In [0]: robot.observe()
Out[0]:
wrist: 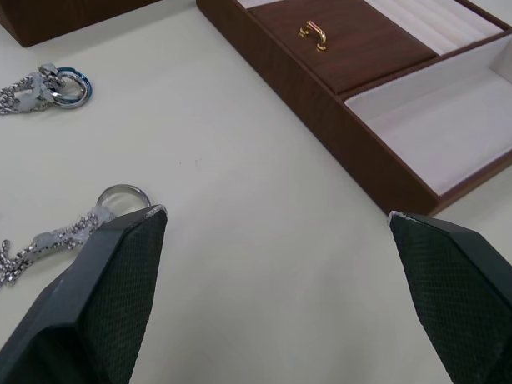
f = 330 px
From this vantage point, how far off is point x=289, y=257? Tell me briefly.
About 5.3 in.
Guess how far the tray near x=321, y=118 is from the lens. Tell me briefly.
Looks like 6.3 in.
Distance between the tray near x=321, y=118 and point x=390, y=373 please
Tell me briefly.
My estimate is 4.4 in.
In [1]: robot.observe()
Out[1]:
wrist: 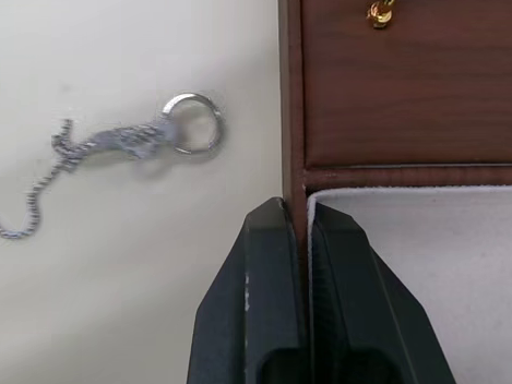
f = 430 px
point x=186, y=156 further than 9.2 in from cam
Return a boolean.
false
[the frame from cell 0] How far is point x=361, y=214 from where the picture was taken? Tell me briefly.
Its depth is about 5.9 in.
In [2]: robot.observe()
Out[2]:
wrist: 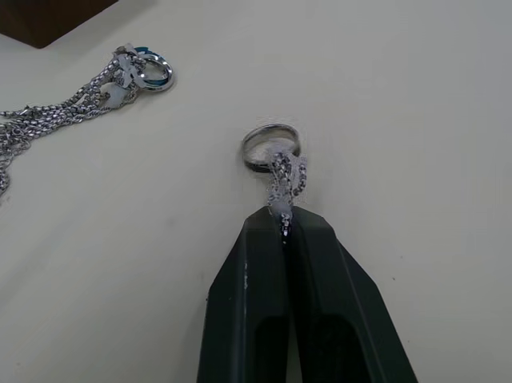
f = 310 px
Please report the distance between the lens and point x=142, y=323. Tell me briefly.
3.3 in from the camera.
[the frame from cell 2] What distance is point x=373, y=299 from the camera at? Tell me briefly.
Estimated at 2.5 in.
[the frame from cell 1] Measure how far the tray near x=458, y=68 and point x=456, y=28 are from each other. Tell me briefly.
Looks like 0.4 in.
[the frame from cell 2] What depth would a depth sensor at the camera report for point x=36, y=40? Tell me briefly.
About 5.9 in.
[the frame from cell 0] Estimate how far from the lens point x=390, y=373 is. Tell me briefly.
It's 4.1 in away.
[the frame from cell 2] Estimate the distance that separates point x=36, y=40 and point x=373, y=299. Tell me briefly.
7.2 in
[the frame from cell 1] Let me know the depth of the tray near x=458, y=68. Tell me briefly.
3.5 in, roughly.
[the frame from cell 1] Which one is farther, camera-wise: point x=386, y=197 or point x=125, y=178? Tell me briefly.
Point x=125, y=178 sits farther back.
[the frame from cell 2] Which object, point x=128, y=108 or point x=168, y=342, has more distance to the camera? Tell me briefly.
Looks like point x=128, y=108.
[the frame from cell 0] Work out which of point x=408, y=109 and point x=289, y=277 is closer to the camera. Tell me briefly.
That would be point x=289, y=277.
